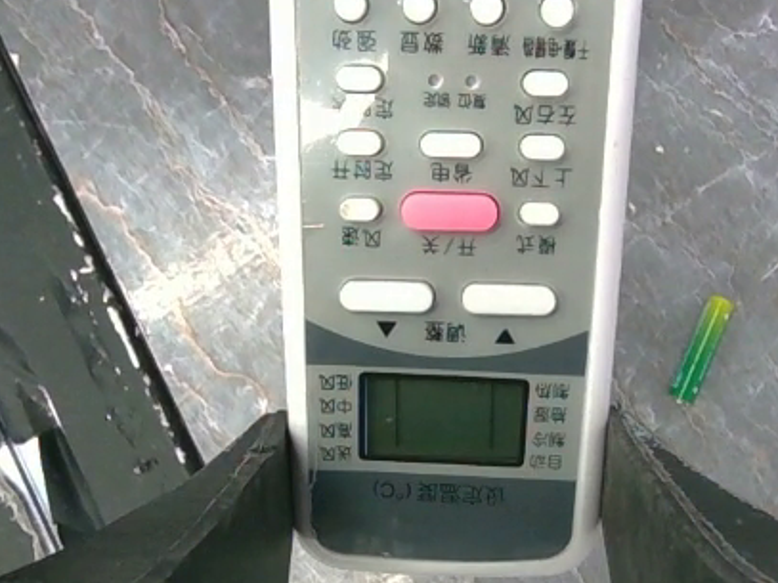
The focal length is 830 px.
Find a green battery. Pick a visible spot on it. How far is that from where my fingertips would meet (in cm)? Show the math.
Where the fingertips would meet: pixel (450, 428), depth ≈ 14.9 cm
Green battery: pixel (717, 310), depth ≈ 31.9 cm
Forward = object depth − fingertip depth = 31.9 − 14.9 = 17.0 cm
Right of the fingertips ≈ 10.1 cm
Down from the fingertips ≈ -2.6 cm
Straight-line distance = √(forward² + right² + down²) = √(17.0² + 10.1² + (-2.6)²) = 19.9 cm
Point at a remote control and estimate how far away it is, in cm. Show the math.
Pixel: (453, 67)
Edges: (281, 223), (622, 223)
Span in pixels = 622 − 281 = 341 px
Real span ≈ 5.2 cm
Depth = focal length × real span / span in pixels = 830 × 5.2 / 341 = 12.7 cm
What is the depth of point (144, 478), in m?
0.326
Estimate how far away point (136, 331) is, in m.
0.331
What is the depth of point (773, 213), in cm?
32.9
